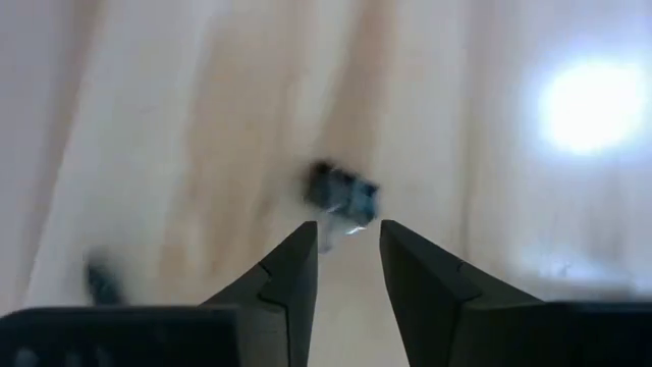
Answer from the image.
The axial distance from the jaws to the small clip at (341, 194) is 5 cm.
